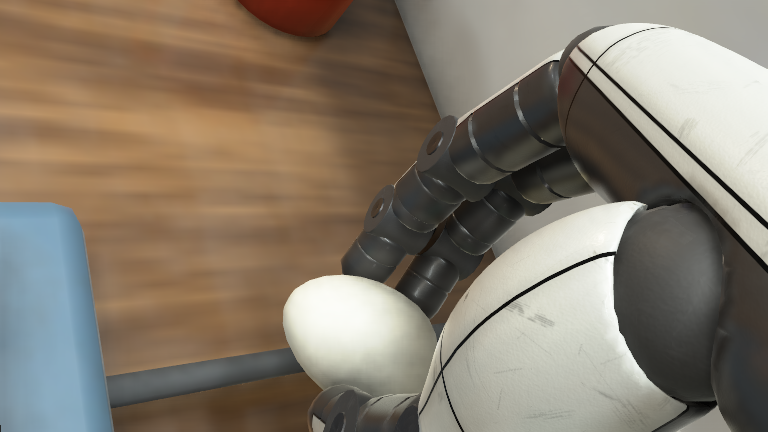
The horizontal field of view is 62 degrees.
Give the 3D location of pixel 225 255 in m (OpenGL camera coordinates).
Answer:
(-0.095, -0.024, -0.388)

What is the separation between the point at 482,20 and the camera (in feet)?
1.808

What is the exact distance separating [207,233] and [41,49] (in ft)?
0.477

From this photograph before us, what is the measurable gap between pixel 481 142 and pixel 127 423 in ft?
0.752

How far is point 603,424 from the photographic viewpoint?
104 mm

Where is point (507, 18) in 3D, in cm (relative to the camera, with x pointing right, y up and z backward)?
(10.1, 16.2, -53.0)

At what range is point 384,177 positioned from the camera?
19.84 inches

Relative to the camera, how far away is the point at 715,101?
0.109 metres

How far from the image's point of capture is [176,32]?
449 millimetres

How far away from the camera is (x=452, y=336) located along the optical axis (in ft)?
0.404

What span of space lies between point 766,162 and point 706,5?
37.1cm

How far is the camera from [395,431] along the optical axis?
0.147 m

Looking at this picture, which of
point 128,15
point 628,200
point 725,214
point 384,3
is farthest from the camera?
point 384,3

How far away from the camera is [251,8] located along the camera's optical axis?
496 millimetres

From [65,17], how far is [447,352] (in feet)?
1.243

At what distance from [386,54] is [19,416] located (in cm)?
45.5

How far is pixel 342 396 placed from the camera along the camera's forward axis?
0.194 meters

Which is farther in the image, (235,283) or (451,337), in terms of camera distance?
(235,283)

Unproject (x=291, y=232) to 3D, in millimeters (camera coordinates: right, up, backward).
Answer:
(-61, -11, -426)

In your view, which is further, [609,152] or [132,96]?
[132,96]

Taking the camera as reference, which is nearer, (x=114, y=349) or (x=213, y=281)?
(x=114, y=349)

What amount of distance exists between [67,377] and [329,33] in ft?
1.327

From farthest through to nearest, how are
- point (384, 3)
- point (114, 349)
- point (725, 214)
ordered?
point (384, 3)
point (114, 349)
point (725, 214)
